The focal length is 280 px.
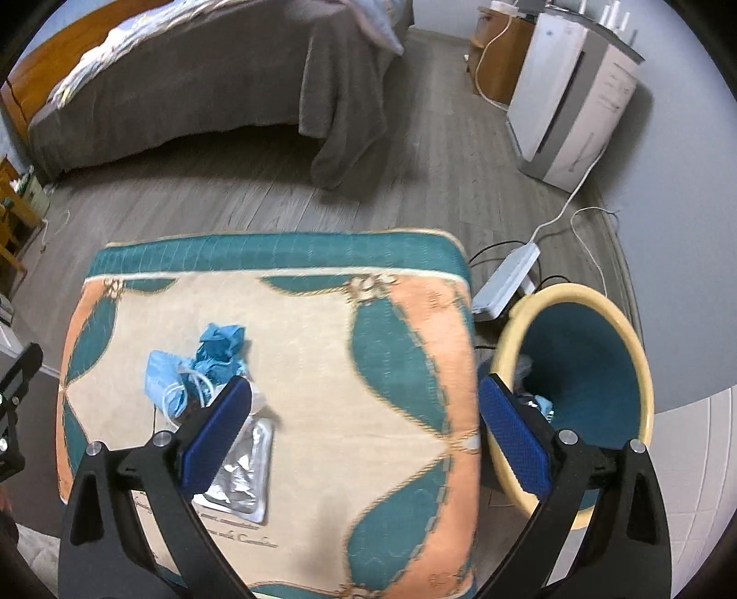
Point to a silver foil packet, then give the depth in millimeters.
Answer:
(240, 470), 190 millimeters

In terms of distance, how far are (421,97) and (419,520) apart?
1.31m

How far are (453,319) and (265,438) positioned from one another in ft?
0.67

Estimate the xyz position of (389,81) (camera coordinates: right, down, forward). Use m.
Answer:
(0.116, -1.025, 1.021)

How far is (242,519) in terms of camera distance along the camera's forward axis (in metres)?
0.18

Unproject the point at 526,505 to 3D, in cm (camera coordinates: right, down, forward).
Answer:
(12.8, 16.1, 15.3)

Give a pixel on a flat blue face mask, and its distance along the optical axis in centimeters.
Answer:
(164, 380), 19.4 centimeters

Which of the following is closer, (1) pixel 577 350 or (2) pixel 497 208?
(1) pixel 577 350

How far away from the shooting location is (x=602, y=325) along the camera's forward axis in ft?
0.85

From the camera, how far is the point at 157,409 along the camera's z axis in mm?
216

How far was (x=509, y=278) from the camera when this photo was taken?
0.49m

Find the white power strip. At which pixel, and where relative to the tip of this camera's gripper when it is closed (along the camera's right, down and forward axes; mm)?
(505, 281), offset (263, -75, 359)

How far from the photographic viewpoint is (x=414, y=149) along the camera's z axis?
75.6cm

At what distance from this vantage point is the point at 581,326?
28.1 cm

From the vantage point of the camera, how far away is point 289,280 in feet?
0.89

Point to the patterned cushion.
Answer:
(323, 369)

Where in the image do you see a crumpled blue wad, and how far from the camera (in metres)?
(221, 343), 0.223 metres

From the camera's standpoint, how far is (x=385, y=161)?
721 millimetres

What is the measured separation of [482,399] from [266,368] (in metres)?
0.19

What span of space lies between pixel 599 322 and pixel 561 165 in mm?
700

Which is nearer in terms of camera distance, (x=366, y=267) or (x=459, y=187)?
(x=366, y=267)

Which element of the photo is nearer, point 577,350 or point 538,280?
point 577,350
